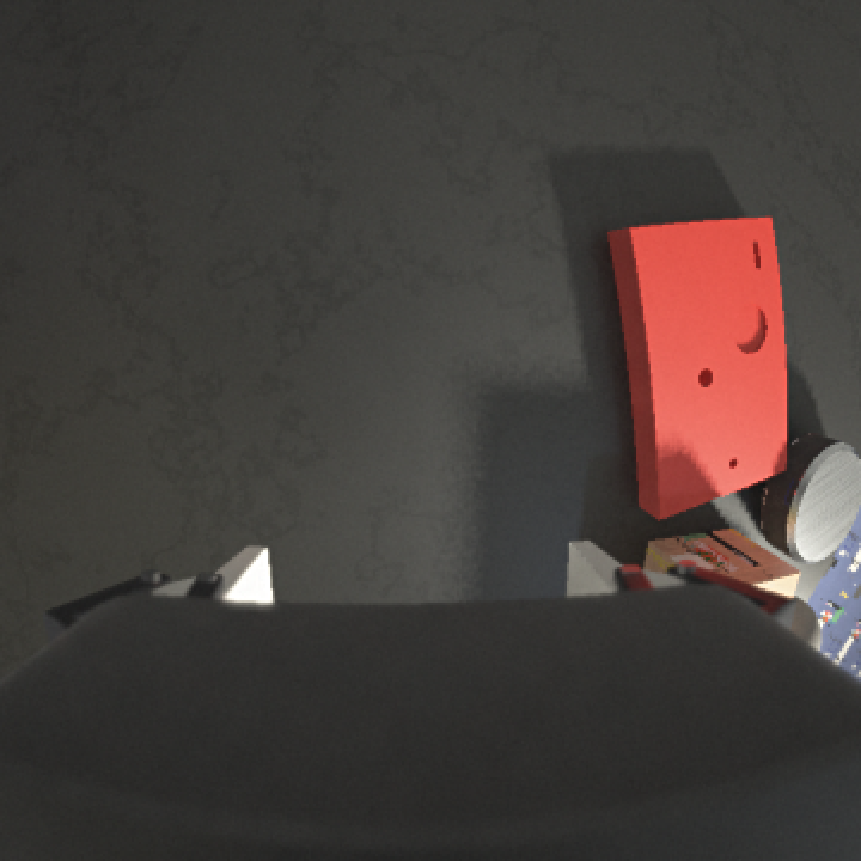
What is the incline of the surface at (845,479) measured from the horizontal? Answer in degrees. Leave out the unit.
0

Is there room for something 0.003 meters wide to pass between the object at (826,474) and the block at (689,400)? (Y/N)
Y

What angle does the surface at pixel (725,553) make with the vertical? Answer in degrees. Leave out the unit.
0

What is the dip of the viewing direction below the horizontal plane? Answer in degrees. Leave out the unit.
73

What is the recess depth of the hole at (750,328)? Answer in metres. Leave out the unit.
0.003

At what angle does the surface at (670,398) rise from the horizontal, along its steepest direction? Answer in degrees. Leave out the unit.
0

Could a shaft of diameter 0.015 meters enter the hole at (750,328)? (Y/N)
Y

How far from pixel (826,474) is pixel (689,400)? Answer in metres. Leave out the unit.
0.124

